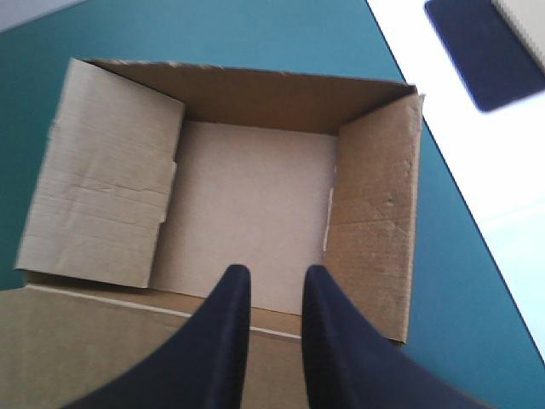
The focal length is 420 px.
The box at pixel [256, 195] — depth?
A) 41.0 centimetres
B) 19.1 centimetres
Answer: A
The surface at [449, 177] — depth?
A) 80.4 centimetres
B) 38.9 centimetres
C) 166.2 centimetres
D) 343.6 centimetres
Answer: B
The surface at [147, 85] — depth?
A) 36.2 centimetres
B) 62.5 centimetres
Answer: A
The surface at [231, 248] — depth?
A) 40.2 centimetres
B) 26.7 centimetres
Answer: A
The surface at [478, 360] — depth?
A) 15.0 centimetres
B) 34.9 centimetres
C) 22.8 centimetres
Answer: B
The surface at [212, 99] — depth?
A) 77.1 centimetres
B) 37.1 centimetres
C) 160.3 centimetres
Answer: B
